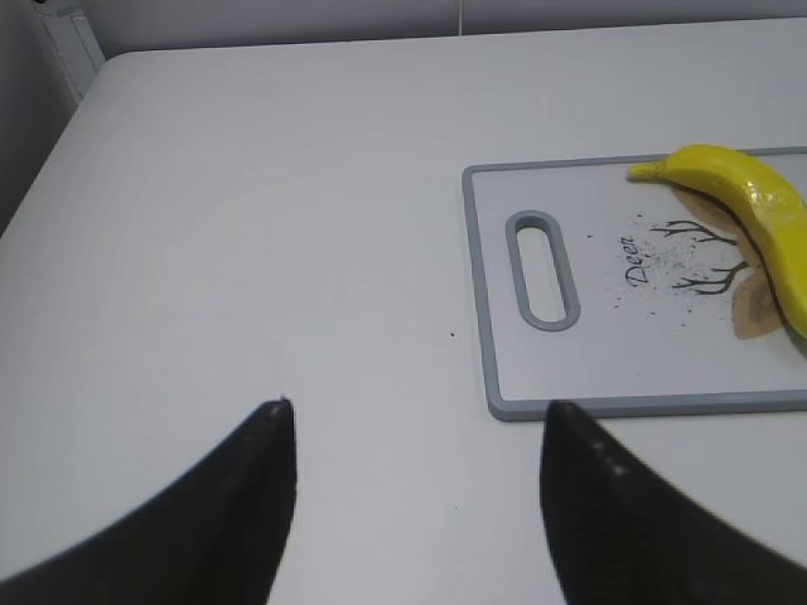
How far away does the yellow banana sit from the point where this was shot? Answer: 0.415 m
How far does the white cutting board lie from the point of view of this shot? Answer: 0.389 m
